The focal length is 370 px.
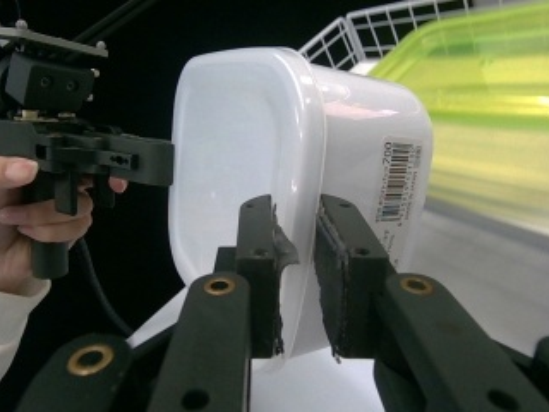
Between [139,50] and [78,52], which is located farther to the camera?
[139,50]

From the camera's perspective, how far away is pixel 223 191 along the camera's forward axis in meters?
0.166

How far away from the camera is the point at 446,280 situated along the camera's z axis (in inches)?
15.26

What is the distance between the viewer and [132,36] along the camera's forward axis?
3.227 ft

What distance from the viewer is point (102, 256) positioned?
3.772ft

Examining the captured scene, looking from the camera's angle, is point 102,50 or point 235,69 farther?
point 102,50

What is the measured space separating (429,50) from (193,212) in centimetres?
20.6

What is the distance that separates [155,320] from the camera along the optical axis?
597mm

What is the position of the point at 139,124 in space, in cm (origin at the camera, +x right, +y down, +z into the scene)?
(-39.3, -23.8, 107.4)

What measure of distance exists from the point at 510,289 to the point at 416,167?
27.7 centimetres

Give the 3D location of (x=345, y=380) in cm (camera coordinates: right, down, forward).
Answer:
(7.2, 17.6, 37.8)

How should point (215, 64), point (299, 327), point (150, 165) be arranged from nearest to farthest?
point (299, 327)
point (215, 64)
point (150, 165)

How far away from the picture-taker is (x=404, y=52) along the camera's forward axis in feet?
0.901

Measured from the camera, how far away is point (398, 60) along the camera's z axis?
27.5 cm

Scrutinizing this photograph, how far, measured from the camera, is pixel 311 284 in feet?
0.350

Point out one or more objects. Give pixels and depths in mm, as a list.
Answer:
- barcode label (397, 181): 141 mm

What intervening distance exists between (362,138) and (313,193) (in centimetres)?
3.3

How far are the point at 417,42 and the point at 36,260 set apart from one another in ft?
1.008
